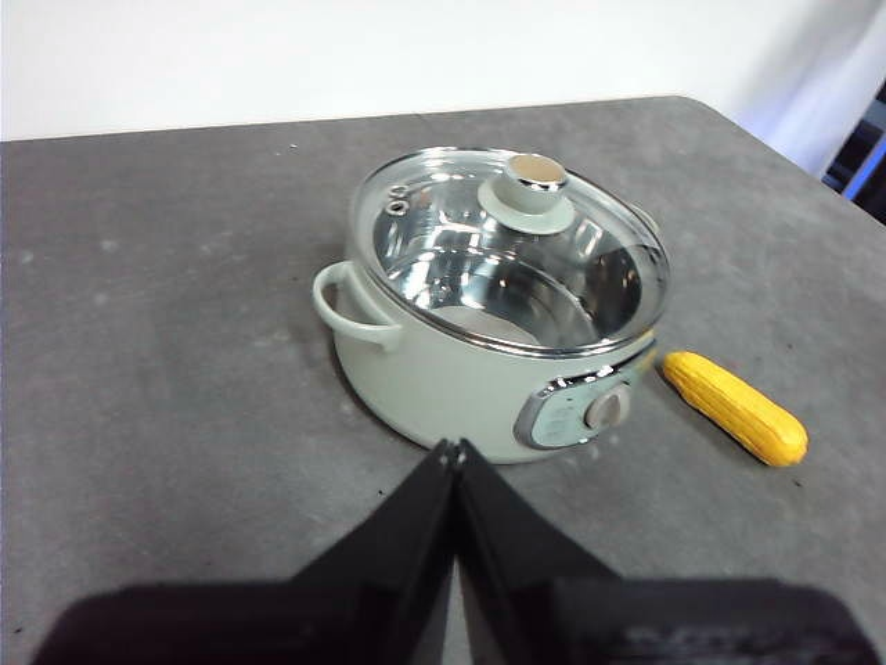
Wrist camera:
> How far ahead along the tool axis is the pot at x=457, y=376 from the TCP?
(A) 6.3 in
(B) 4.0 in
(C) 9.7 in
(C) 9.7 in
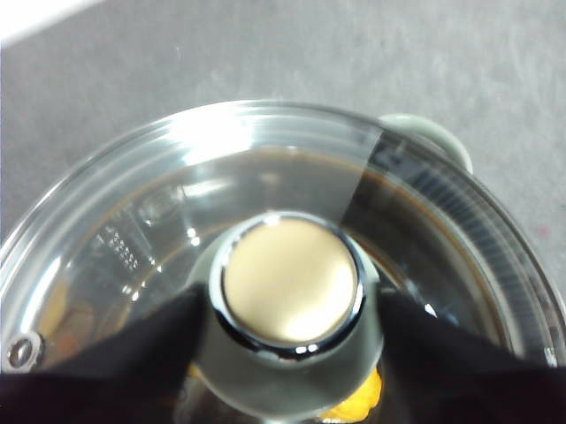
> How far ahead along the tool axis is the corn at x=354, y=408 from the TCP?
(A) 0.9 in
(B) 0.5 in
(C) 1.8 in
(C) 1.8 in
